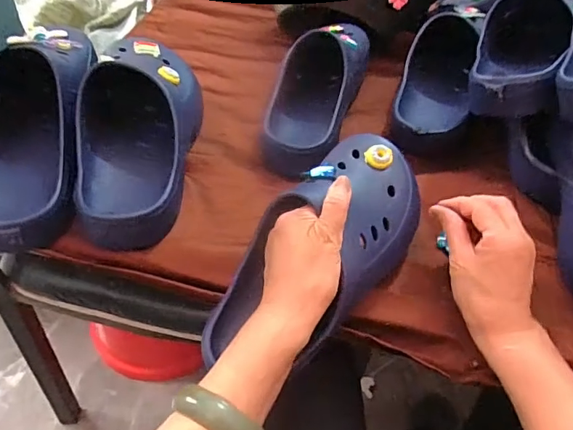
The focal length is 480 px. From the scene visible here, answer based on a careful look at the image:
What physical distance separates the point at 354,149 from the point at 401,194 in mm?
61

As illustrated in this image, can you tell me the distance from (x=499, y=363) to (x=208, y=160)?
0.346m

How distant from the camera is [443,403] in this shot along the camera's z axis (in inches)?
34.58

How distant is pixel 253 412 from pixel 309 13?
569mm

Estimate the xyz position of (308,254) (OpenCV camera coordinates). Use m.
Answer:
(0.016, 0.028, 0.340)

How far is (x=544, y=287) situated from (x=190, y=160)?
0.374 metres

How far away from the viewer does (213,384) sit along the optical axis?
30.7 cm

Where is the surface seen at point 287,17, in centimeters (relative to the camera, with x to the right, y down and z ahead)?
(0.1, -28.5, 69.2)

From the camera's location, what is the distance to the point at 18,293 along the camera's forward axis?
2.103 ft

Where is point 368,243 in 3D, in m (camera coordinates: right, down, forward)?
(0.067, 0.023, 0.390)

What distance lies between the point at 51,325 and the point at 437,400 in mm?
804

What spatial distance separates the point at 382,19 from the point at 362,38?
8.6 cm

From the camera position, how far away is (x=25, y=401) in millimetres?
916

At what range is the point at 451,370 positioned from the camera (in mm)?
392

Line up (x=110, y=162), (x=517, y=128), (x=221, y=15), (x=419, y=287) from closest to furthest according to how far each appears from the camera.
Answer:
(x=419, y=287), (x=110, y=162), (x=517, y=128), (x=221, y=15)

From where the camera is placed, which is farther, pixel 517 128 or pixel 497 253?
pixel 517 128

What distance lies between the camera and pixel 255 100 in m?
0.635

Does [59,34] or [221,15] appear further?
[221,15]

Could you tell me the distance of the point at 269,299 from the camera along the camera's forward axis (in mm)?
339

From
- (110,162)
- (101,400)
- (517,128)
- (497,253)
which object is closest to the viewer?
(497,253)

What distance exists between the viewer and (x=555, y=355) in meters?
0.349

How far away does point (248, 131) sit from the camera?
0.576 meters

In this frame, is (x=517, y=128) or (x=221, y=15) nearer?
(x=517, y=128)
